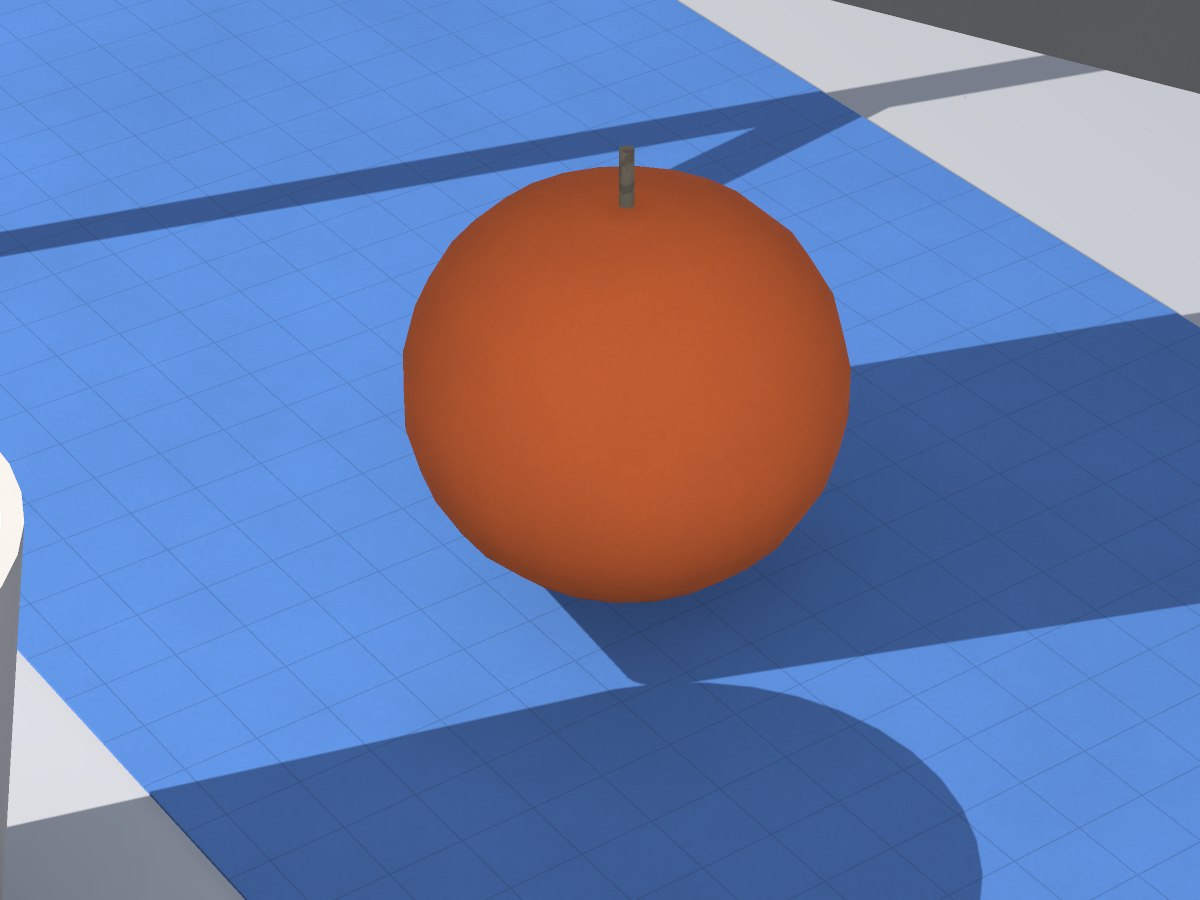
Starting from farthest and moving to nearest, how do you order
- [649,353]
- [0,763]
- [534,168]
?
[534,168], [649,353], [0,763]

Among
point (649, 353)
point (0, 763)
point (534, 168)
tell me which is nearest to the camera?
point (0, 763)

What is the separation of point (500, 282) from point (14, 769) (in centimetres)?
10.9

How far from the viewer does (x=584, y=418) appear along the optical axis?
1.673ft

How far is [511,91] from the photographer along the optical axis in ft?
2.298

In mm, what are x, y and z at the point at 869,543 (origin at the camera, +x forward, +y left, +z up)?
(566, -47, -16)

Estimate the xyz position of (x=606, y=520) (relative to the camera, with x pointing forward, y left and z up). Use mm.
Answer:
(516, -1, -11)

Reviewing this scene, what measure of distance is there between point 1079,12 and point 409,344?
0.530 m

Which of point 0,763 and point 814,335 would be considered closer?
point 0,763

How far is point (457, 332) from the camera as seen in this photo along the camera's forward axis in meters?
0.522

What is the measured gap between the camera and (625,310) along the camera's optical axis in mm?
511

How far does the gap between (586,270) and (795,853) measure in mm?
96

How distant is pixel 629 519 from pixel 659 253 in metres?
0.042

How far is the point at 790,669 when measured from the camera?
21.17 inches

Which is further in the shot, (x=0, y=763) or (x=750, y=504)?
(x=750, y=504)

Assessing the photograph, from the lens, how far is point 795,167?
0.673 m

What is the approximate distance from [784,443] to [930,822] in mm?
64

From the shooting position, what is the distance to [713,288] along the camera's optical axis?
1.691ft

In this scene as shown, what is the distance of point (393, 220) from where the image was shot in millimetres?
656

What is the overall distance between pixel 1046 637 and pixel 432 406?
109 millimetres

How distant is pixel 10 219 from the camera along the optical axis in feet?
2.155

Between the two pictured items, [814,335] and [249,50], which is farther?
[249,50]

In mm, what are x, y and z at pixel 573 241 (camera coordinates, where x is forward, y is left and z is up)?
(520, 4, 33)
